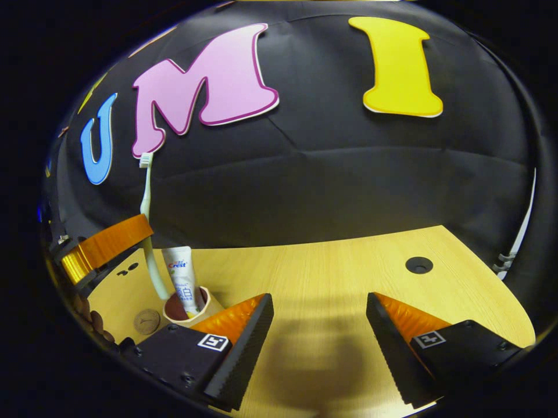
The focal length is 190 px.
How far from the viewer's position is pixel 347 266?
332mm

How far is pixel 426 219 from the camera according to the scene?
34.3 centimetres

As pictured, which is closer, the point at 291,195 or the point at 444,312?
the point at 444,312

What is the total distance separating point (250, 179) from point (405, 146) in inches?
12.10

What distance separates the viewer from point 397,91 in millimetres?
214

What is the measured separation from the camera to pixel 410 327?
65mm

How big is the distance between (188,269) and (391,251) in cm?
37.2

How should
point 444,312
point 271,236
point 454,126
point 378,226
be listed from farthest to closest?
point 271,236, point 378,226, point 454,126, point 444,312

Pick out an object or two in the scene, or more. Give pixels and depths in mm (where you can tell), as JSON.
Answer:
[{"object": "white toothpaste tube", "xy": [183, 278], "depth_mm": 197}, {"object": "light wooden desktop", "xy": [339, 278], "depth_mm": 303}, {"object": "small round brown coaster", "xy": [147, 321]}, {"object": "small tan round cup", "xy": [211, 302], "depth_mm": 195}]

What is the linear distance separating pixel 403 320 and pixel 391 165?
0.315 m

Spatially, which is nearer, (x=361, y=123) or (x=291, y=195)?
(x=361, y=123)

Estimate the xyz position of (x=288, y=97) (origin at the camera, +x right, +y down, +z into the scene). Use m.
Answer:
(0.004, -0.216, 0.266)

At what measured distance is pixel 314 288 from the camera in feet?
0.978

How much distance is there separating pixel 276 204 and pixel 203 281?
0.269 metres

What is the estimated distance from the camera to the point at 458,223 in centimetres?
31.9

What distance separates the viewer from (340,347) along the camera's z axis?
6.50 inches

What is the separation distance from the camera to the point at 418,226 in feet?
1.182

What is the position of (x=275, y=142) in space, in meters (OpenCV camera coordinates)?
(-0.011, -0.133, 0.313)
